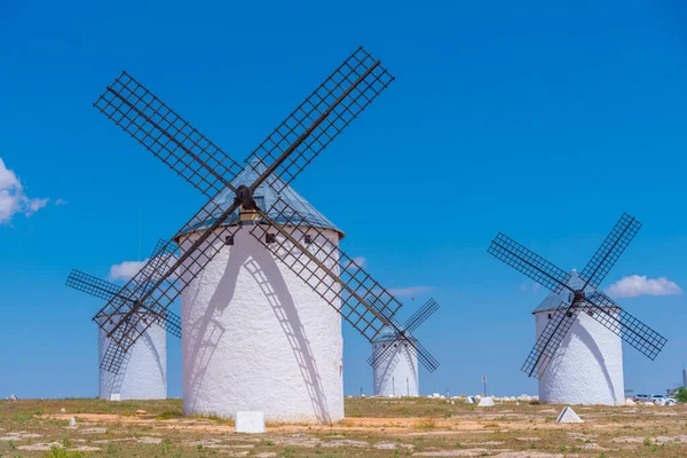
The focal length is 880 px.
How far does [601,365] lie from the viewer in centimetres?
3784

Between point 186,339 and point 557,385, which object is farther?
point 557,385

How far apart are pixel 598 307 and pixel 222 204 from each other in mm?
19849

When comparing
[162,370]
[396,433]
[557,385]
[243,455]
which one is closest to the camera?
[243,455]

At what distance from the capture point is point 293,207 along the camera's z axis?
77.2 ft

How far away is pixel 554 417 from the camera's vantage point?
1087 inches

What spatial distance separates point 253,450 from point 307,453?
101cm

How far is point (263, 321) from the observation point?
22.5 meters

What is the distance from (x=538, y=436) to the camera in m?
18.6

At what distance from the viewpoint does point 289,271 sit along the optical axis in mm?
22844

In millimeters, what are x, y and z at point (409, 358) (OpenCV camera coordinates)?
(4328, 8542, 57938)

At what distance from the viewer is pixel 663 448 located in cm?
1591

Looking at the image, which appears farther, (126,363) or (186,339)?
(126,363)

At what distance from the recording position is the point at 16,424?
22.9m

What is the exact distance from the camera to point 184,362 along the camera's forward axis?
79.2ft

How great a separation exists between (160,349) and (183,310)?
2225cm

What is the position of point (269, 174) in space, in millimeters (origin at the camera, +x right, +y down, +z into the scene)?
(-1884, -1387, 22484)

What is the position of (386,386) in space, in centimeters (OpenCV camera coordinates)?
(279, 1021, 5719)

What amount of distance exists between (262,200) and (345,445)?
8.64 metres

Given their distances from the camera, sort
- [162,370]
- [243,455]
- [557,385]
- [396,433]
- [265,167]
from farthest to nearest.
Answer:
1. [162,370]
2. [557,385]
3. [265,167]
4. [396,433]
5. [243,455]

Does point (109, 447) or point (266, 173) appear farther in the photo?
point (266, 173)

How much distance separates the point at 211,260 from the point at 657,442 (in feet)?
38.5

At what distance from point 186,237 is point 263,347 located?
3.90m
